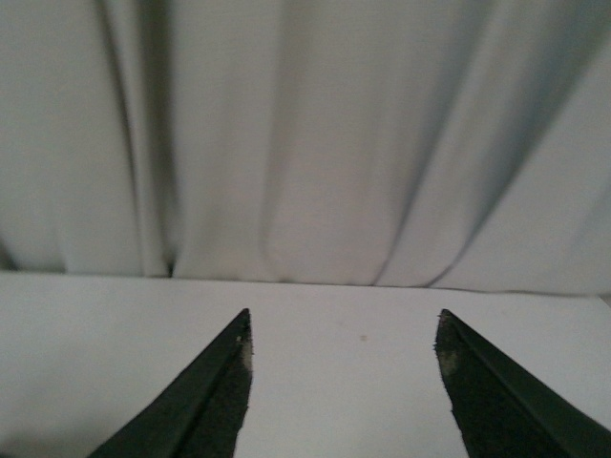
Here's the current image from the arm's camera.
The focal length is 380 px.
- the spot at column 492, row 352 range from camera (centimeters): 8
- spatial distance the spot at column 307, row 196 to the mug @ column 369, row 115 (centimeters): not in this picture
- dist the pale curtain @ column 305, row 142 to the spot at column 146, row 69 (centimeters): 16
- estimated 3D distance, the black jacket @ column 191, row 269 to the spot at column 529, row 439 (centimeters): black jacket not found
